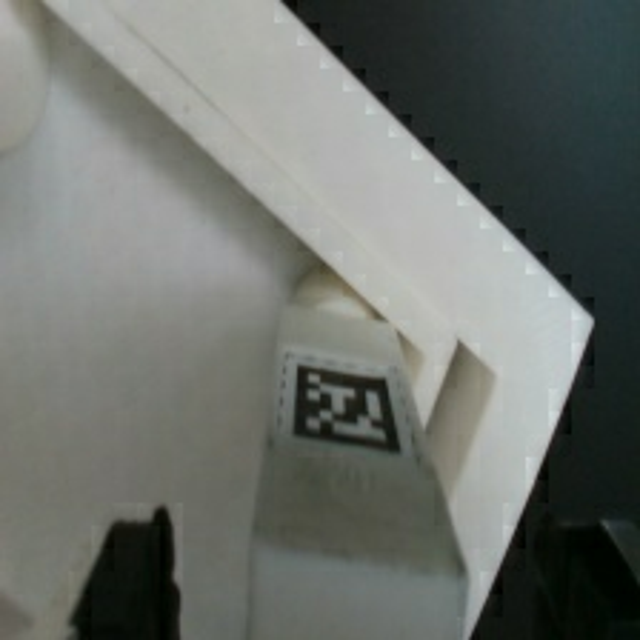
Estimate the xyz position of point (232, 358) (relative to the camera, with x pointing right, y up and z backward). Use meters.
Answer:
(-0.032, -0.008, -0.155)

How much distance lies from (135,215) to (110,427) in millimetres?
44

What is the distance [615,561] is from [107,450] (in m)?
0.15

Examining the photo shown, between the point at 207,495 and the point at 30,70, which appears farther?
the point at 207,495

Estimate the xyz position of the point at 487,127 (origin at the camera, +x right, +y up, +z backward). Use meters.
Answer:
(0.052, 0.034, -0.145)

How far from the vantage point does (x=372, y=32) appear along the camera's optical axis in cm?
14.0

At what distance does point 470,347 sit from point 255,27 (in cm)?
7.5

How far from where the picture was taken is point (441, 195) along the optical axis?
0.12m

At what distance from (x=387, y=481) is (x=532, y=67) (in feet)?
0.34

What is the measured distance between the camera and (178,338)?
154mm

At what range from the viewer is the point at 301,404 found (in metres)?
0.09

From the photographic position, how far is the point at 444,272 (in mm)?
123

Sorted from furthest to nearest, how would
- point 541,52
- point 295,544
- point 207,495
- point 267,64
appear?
1. point 207,495
2. point 541,52
3. point 267,64
4. point 295,544

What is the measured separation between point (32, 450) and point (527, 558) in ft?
0.59

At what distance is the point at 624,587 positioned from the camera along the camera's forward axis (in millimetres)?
73

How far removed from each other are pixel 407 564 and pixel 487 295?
0.07 meters

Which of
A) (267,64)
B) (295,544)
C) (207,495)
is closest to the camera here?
(295,544)

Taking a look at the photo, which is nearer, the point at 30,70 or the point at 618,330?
the point at 30,70

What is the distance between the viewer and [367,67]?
14.1 centimetres

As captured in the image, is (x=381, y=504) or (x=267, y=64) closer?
(x=381, y=504)

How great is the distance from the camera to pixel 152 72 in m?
0.11

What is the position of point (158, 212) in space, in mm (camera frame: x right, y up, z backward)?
(-54, 19, -147)

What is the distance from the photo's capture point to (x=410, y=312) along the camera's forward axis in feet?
0.41
